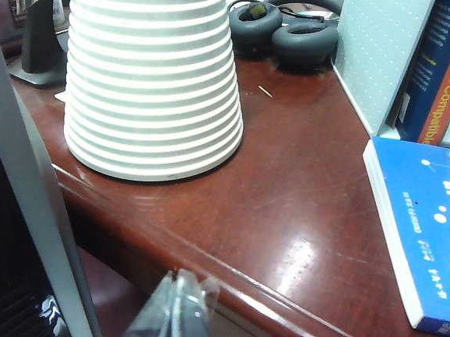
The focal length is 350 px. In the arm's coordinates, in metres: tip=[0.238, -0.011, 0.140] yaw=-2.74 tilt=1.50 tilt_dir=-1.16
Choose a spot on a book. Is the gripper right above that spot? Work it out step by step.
Book: pixel (419, 229)
Where the gripper would land: below the picture
Offset right in the picture ~ 0.147 m
Offset up in the picture ~ 0.116 m
Picture right, in the arm's axes = (cos(yaw), sin(yaw)) = (cos(-2.74), sin(-2.74)) = (-0.920, -0.391)
Picture up, in the arm's axes = (-sin(yaw), cos(yaw)) = (0.391, -0.920)
Move = offset right * picture right + offset up * picture up = 0.147 * (-0.920, -0.391) + 0.116 * (0.391, -0.920) = (-0.090, -0.164) m
New position = tip + move = (0.238, -0.011) + (-0.090, -0.164) = (0.148, -0.175) m
Distance to move = sqrt((-0.090)**2 + (-0.164)**2) = 0.187 m
Lined up (within 0.02 m)? 0.187 >= 0.02, so no
